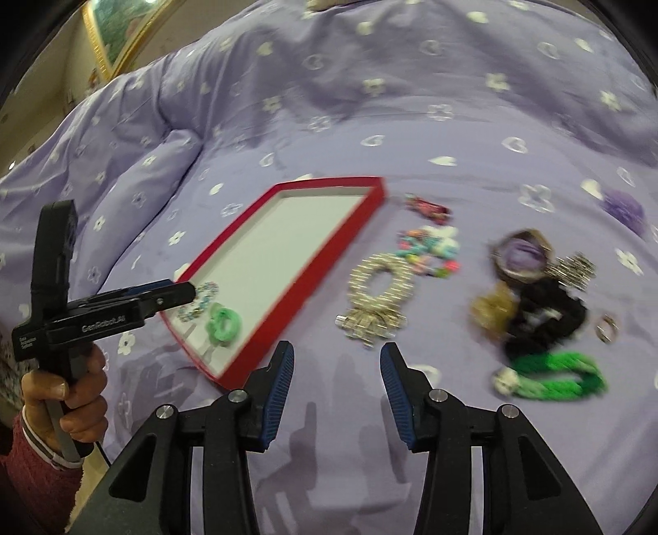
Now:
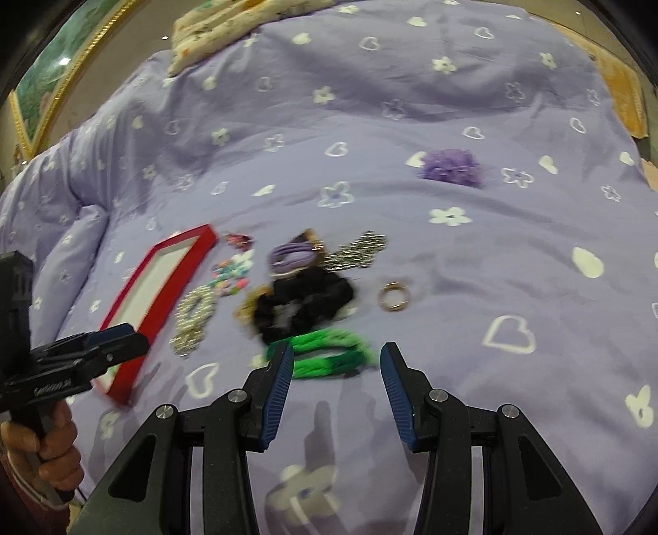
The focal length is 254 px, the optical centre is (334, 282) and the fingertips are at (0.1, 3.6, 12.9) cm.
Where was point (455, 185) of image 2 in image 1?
[630, 230]
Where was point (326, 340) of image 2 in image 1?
[575, 363]
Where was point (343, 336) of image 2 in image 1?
[589, 363]
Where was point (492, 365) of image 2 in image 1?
out of view
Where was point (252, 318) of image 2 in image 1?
[501, 322]
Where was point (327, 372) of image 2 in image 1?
[575, 396]
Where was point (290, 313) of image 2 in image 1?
[534, 323]
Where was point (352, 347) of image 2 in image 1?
[593, 374]
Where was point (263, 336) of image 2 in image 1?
[506, 345]
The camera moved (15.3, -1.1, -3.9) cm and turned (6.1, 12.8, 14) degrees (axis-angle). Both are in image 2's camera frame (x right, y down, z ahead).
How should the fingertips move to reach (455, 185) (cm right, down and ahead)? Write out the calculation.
Match in image 1: (630, 230)
Lens distortion: too large to triangulate
Depth ≈ 24.6 cm
Right of the camera ≈ 13.5 cm
Down from the camera ≈ -10.9 cm
Offset = (right, down, depth) - fingertips = (13.5, -10.9, 24.6) - (0.1, 3.6, 12.9) = (13.4, -14.5, 11.7) cm
If I closed now, would that point be between the fingertips? no
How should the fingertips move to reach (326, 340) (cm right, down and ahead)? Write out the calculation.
Match in image 1: (575, 363)
Lens distortion: too large to triangulate
Depth ≈ 17.2 cm
Right of the camera = (x - centre x) · depth / focal length = (326 - 334) · 17.2 / 254 = -0.5 cm
Down from the camera = (y - centre y) · depth / focal length = (340 - 282) · 17.2 / 254 = 3.9 cm
Offset = (right, down, depth) - fingertips = (-0.5, 3.9, 17.2) - (0.1, 3.6, 12.9) = (-0.6, 0.3, 4.3) cm
If I closed now, would that point be between the fingertips? no
